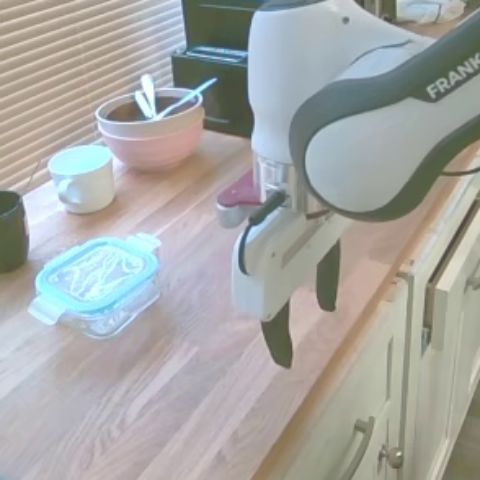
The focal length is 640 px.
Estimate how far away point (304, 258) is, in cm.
58.0
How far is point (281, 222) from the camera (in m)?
0.541
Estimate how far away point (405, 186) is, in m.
0.403
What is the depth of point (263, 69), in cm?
50.7
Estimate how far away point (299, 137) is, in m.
0.431
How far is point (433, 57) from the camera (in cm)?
37.5
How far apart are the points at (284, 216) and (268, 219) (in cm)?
1.9
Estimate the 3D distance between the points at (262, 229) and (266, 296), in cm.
5.5
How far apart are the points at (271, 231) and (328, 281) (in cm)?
17.2
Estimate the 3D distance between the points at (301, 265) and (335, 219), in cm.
7.0
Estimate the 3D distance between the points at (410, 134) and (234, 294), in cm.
23.3
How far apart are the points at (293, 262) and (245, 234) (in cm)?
7.0
